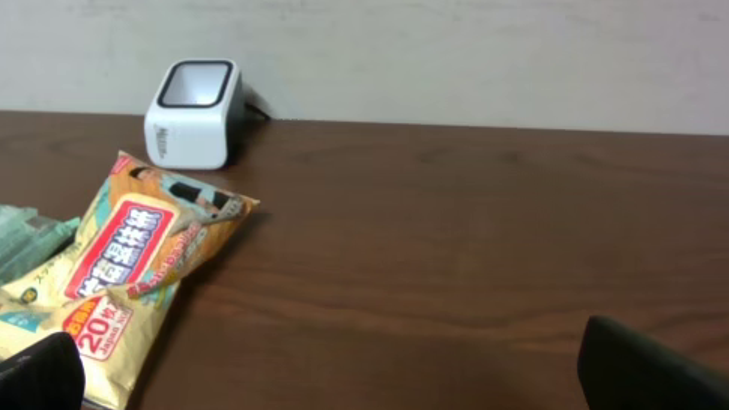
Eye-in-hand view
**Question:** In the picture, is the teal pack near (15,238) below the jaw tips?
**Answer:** No.

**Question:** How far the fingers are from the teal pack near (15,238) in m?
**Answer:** The teal pack near (15,238) is 0.362 m away.

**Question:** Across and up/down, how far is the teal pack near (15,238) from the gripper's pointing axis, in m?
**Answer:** It's 0.235 m to the left and 0.114 m down.

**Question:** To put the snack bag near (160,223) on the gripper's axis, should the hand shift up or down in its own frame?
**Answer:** It's down in the gripper's frame.

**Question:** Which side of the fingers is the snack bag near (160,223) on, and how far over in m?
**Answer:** Roughly 0.114 m to the left.

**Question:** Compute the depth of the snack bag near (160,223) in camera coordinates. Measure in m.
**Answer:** Around 0.343 m.

